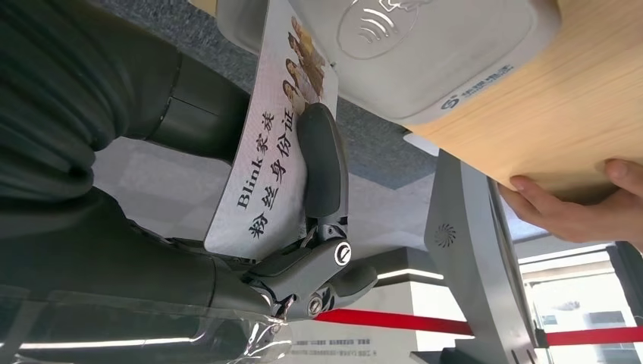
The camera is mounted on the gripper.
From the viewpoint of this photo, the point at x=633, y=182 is 0.26 meters away.
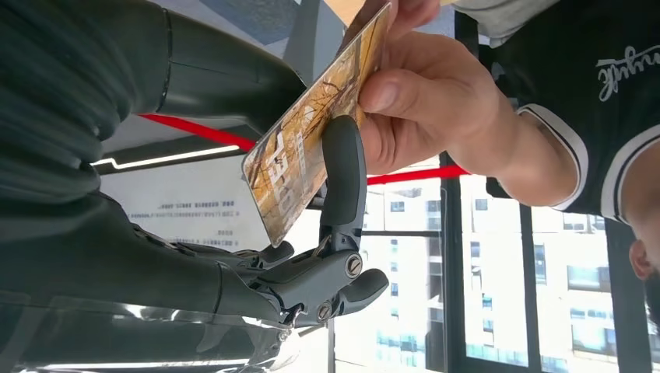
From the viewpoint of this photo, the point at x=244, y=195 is 3.47 meters away.
